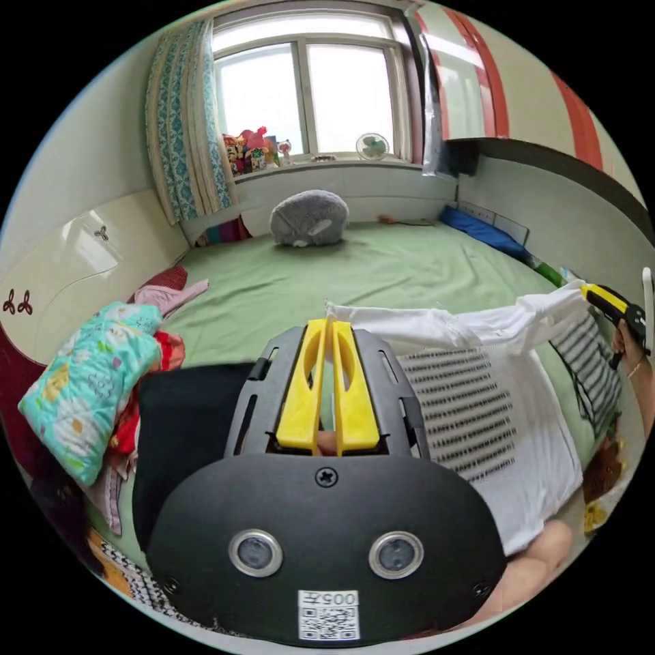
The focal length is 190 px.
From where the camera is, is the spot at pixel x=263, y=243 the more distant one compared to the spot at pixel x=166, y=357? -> Yes
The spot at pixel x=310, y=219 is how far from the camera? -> Roughly 80.7 centimeters
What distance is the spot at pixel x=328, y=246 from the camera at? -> Roughly 89.5 centimeters
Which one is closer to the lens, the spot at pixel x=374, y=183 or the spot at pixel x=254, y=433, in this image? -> The spot at pixel x=254, y=433
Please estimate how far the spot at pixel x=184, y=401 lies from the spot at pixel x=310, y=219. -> Roughly 87.7 centimeters
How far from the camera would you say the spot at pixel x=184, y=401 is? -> Roughly 20.1 centimeters
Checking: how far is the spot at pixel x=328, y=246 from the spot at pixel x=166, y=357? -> Roughly 82.3 centimeters
